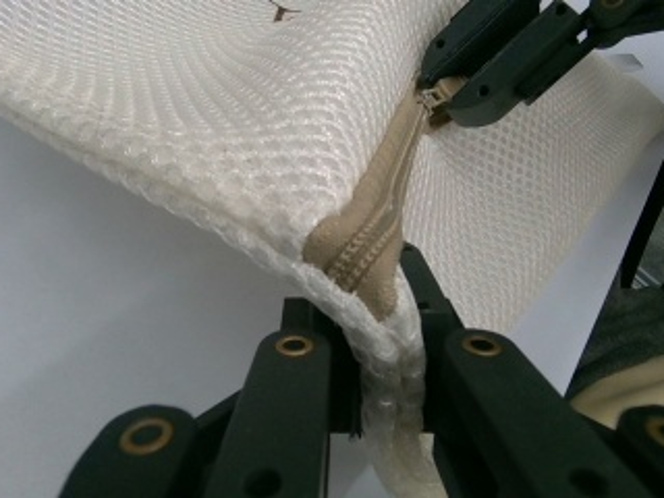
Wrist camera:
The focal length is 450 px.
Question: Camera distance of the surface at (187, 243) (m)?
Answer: 0.131 metres

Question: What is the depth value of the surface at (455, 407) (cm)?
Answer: 6.7 centimetres

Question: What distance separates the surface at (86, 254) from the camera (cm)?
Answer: 12.0 centimetres

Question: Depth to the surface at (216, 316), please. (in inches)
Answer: 4.9 inches

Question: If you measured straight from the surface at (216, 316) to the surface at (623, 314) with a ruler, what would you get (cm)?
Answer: 25.3 centimetres

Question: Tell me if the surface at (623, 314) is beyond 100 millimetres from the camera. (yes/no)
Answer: yes

